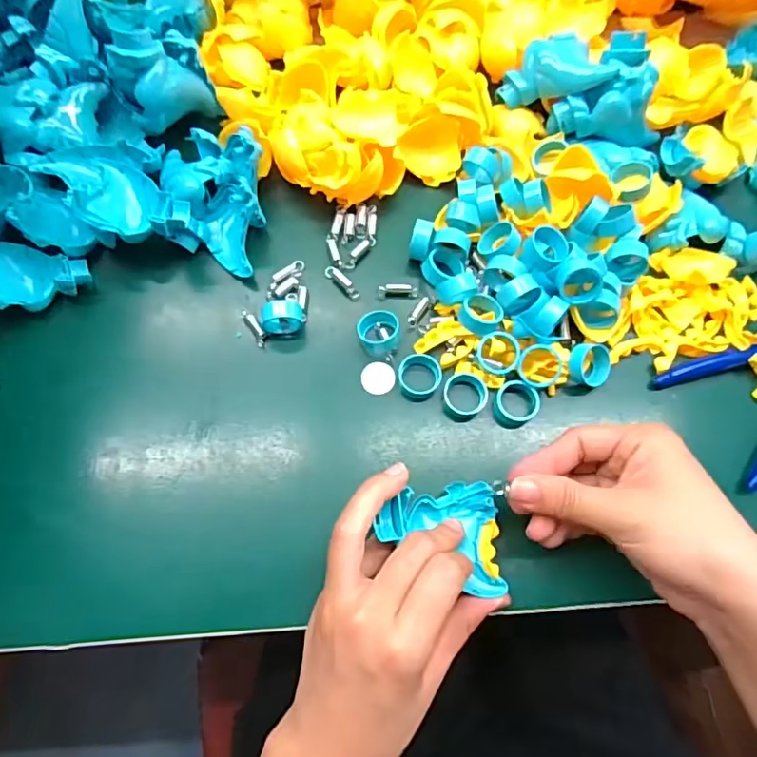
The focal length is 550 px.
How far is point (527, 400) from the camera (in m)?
0.32
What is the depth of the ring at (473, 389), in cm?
33.0
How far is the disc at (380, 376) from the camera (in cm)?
33.6
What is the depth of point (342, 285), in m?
0.35
